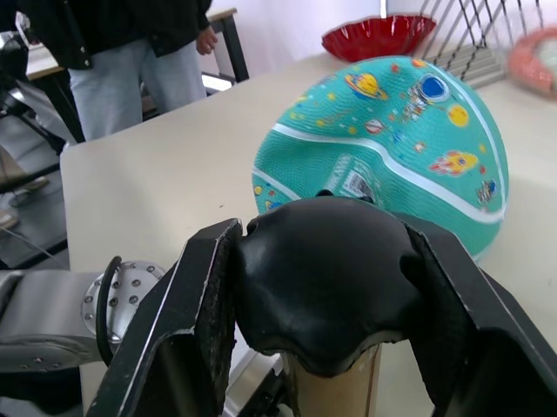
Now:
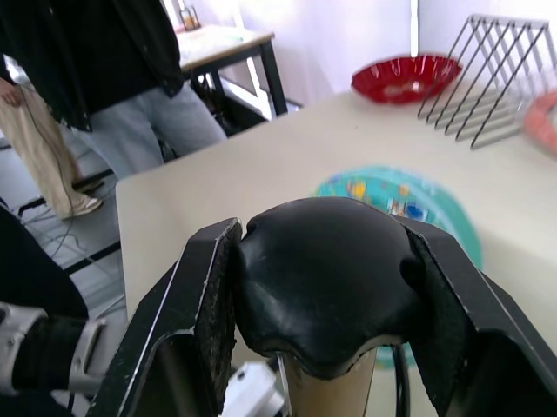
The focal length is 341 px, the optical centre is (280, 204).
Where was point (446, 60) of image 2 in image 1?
[419, 18]
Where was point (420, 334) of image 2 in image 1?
on the gripper
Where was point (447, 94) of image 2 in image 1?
[422, 50]
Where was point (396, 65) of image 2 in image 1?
[366, 26]
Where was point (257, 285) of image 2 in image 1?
on the gripper
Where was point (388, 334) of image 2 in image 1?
on the gripper
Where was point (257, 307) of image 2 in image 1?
on the gripper
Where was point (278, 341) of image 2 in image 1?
on the gripper
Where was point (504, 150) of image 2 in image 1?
[488, 95]
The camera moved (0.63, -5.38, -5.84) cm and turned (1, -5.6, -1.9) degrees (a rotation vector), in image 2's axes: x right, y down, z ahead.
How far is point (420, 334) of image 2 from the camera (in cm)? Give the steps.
Same point in image 1: it moves with the camera, so can't triangulate
Estimated depth ≈ 7.1 cm
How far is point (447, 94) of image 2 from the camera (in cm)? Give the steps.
Same point in image 1: (422, 50)
Lens distortion: small
Without the rotation = (422, 50) rotated by (-1, 5.6, 1.9) degrees = (467, 55)
Shift in y = 55 - 94 = -39 px
Pixels from centre = 55 - 204 = -149 px
Depth = (focal length · move down - pixels from centre · move ahead) / shift = (341 · (-5.38) - (-149) · (-5.84)) / (-39) = (-1834.58 - 870.16) / (-39) = -2704.74 / (-39) = 69.4 cm
